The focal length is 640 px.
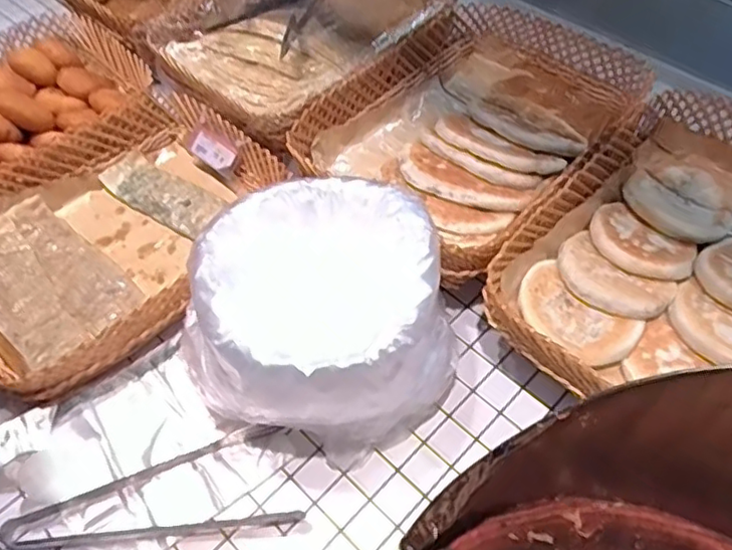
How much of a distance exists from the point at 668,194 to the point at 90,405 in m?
0.672

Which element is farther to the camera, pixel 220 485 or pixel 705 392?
pixel 220 485

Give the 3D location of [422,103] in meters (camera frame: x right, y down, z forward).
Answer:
(0.073, -0.223, 0.827)

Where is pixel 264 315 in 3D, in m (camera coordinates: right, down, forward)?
(-0.084, 0.033, 0.533)

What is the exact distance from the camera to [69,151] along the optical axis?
751mm

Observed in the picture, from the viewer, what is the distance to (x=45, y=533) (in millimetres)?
616

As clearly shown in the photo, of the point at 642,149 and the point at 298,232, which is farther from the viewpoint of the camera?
the point at 642,149

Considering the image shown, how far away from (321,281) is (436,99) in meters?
0.385

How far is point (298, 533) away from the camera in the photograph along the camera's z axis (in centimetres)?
61.4

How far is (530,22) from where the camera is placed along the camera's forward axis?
2.731 feet

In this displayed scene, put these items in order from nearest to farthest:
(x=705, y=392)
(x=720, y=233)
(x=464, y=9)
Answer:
(x=705, y=392) < (x=720, y=233) < (x=464, y=9)

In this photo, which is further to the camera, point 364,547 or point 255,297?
point 364,547

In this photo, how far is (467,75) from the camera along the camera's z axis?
0.866 metres

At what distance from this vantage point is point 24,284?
0.720 m

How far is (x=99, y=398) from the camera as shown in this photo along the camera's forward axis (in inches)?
27.02

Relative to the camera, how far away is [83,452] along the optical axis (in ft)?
2.135

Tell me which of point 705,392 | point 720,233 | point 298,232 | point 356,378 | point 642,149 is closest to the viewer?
point 705,392

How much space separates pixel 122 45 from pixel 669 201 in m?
0.682

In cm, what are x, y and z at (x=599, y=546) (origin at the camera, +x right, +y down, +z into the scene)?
(19.2, 22.2, 54.0)

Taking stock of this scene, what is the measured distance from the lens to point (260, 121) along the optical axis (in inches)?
29.17

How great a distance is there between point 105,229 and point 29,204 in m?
0.090

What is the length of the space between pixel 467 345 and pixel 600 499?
0.210m

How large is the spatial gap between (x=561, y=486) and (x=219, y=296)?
341 millimetres
